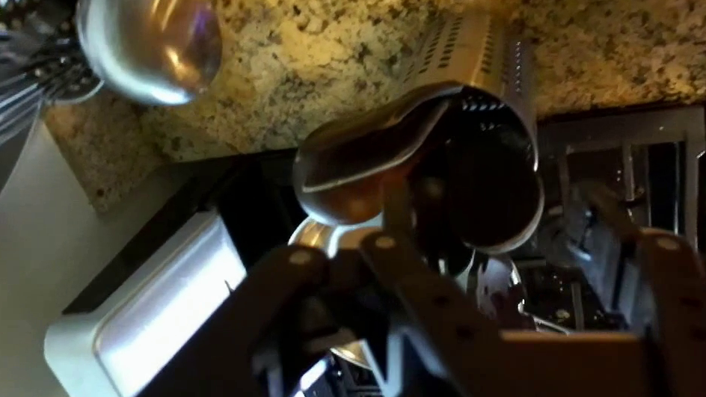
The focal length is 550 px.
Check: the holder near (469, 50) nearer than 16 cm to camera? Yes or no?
No
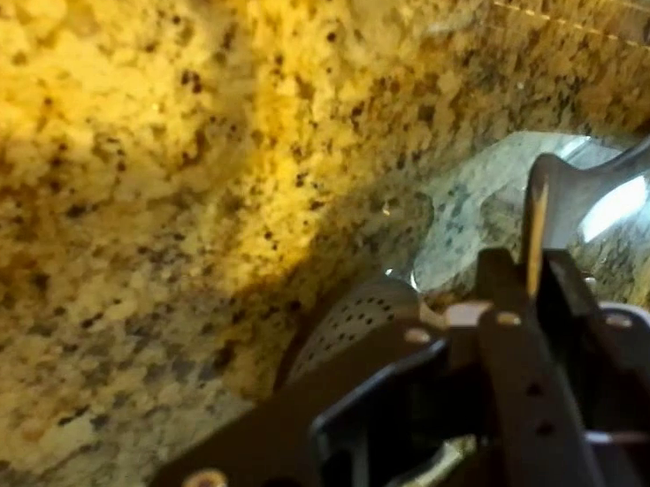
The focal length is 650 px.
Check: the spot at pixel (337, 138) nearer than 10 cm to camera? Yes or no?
No
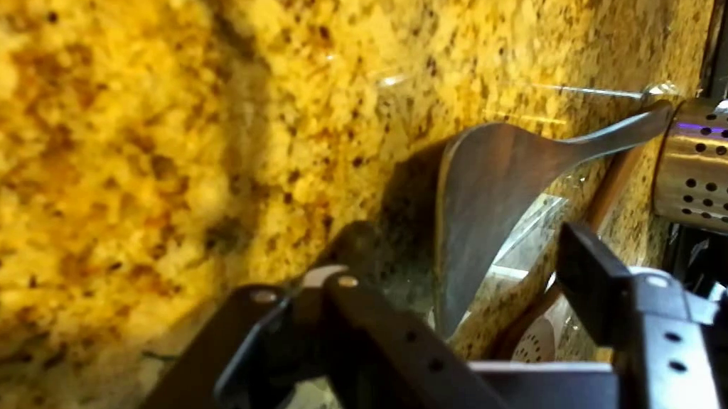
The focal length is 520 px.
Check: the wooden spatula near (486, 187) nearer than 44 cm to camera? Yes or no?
Yes
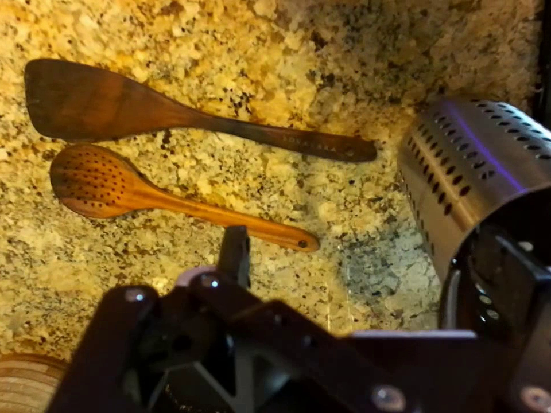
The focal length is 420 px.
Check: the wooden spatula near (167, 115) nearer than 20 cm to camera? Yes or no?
No
